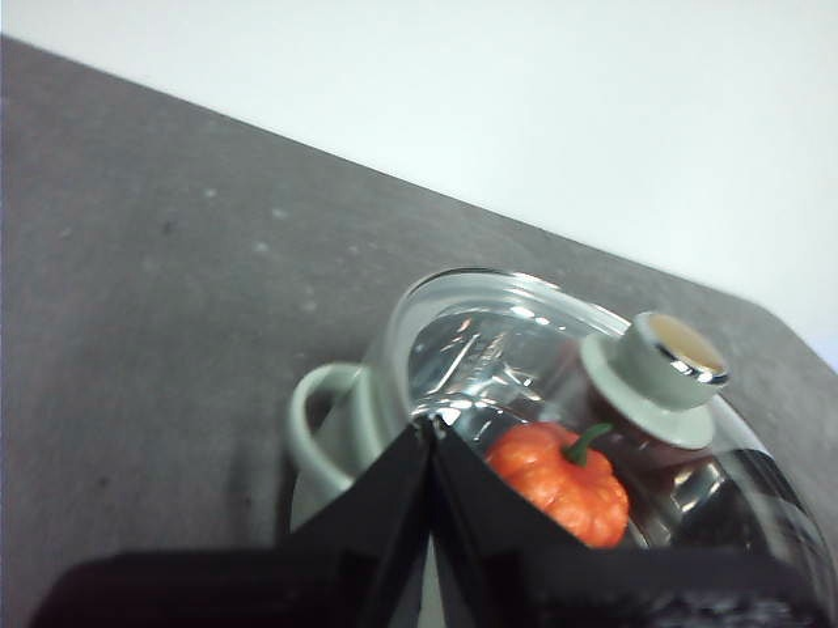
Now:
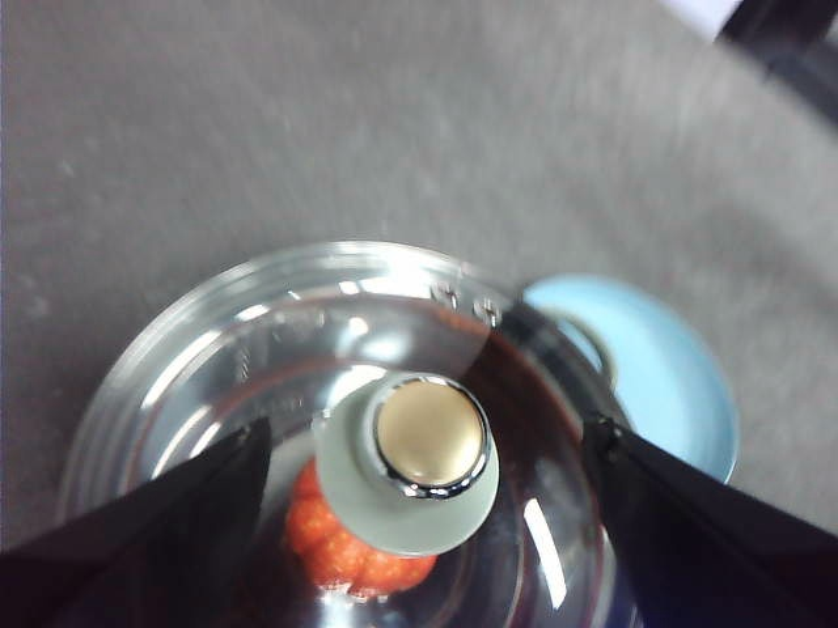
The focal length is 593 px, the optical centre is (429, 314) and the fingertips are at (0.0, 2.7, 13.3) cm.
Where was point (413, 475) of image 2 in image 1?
[680, 356]
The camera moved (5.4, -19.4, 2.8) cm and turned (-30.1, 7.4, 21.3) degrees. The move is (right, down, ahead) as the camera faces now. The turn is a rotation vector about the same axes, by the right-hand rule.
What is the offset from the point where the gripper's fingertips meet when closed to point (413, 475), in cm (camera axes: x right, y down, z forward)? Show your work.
Same point in image 1: (680, 356)
Lens distortion: small
With the camera's turn undone = (680, 356) rotated by (30.1, -7.4, -21.3) degrees = (560, -58)
Parallax in y = -58 − 475 = -533 px
Pixels from centre = -58 − 314 = -372 px
Depth = (focal length × move down − pixels from centre × move ahead) / parallax = (593 × (-19.4) − (-372) × 2.8) / (-533) = (-11504.2 − (-1041.6)) / (-533) = -10462.6 / (-533) = 19.6 cm
Right of the camera = (x − centre x) × depth / focal length = (413 − 429) × 19.6 / 593 = -0.5 cm
Down from the camera = (y − centre y) × depth / focal length = (475 − 314) × 19.6 / 593 = 5.3 cm
From the fingertips = (right, down, depth) − fingertips = (-0.5, 5.3, 19.6) − (0.0, 2.7, 13.3) = (-0.5, 2.6, 6.3) cm
Between the fingers? no
